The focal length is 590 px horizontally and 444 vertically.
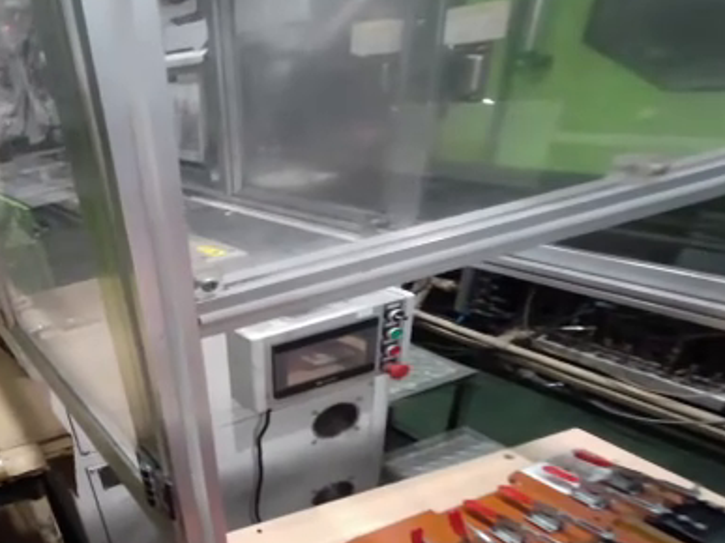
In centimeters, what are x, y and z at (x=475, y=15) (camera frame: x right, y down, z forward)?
(11.3, -41.7, 93.0)

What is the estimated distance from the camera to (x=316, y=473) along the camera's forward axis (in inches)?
51.99

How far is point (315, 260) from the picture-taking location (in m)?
0.352

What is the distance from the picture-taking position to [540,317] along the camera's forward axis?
2456 millimetres

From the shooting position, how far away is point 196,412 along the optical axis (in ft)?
1.102

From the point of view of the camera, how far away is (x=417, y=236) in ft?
1.296

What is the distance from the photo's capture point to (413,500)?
3.308 feet

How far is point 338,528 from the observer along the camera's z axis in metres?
0.914

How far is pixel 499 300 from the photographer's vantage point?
2.516 metres

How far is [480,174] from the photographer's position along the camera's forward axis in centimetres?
220.3

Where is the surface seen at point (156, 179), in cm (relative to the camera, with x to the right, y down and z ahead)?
(-8.2, -5.5, 25.6)
